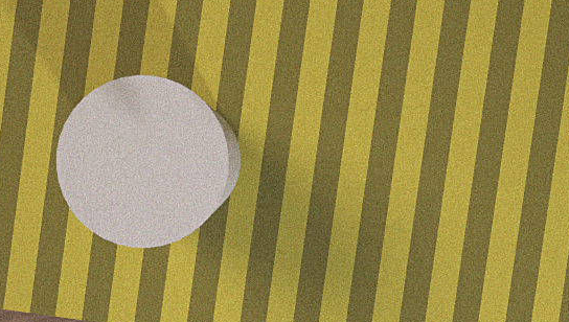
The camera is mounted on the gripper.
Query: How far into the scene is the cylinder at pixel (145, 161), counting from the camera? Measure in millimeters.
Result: Approximately 187 mm.
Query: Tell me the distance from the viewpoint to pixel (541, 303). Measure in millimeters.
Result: It's about 274 mm away.
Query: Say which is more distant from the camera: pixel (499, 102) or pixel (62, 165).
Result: Pixel (499, 102) is more distant.
